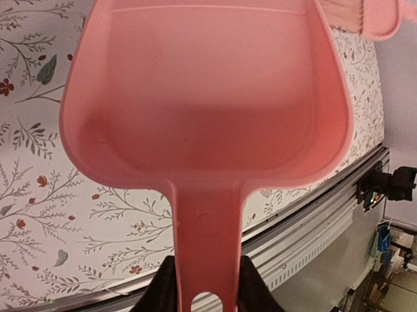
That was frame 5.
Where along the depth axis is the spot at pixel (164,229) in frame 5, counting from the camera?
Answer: 25.0 cm
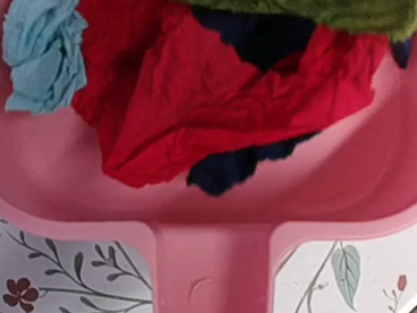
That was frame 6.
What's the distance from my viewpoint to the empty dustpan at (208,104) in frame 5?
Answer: 11.6 cm
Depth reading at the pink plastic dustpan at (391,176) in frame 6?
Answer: 10.4 cm
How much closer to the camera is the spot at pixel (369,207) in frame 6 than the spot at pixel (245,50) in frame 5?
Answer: 2.3 cm
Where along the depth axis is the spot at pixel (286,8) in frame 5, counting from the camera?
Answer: 11.4 cm
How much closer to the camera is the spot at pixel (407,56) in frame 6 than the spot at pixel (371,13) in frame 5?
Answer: 4.3 cm
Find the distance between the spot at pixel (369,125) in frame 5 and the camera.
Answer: 49.9 cm
